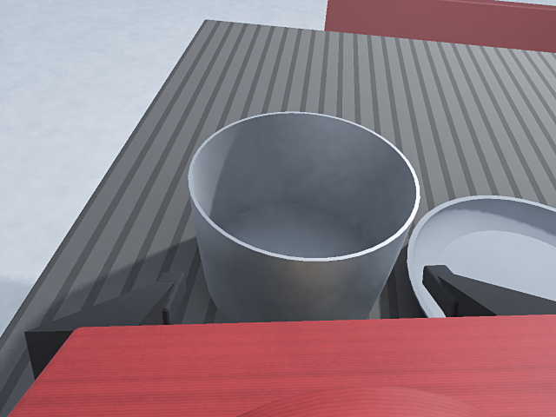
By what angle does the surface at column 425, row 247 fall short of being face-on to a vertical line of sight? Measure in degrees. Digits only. 33
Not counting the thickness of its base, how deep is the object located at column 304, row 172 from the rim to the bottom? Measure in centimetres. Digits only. 8.4
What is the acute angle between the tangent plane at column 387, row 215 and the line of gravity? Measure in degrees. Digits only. 3
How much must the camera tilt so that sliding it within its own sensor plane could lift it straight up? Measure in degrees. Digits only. 44
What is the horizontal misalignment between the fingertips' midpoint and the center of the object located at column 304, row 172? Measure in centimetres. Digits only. 11.0
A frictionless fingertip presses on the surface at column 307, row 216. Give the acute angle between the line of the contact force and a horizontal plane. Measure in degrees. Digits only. 90
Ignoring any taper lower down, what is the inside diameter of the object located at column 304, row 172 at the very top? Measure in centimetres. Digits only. 13.3
